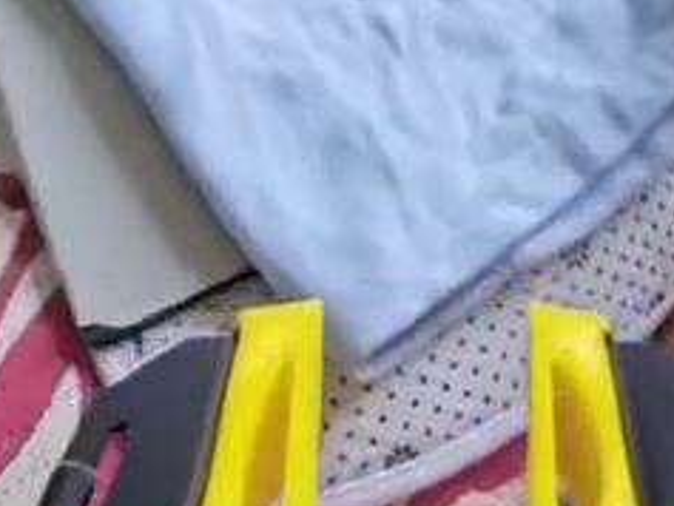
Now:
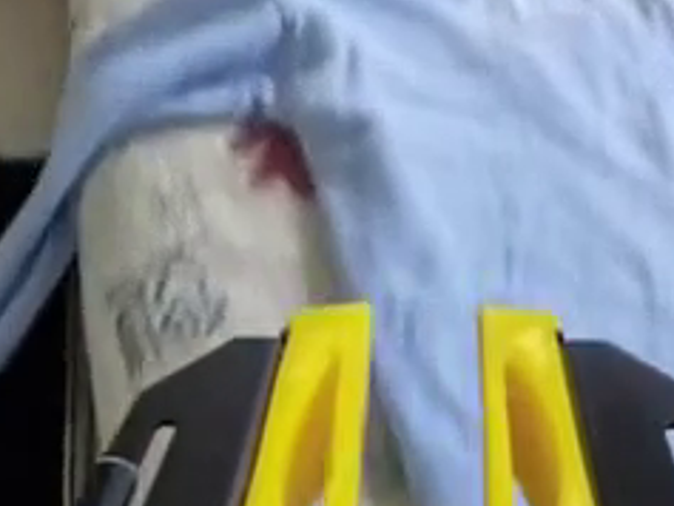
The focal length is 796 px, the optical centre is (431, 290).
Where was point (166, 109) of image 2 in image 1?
out of view
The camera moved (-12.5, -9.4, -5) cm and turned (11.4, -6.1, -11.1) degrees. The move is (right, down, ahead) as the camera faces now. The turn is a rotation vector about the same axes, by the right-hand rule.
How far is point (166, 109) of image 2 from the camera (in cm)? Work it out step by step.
Match in image 1: out of view, so can't triangulate
Depth by eye ≈ 44.5 cm
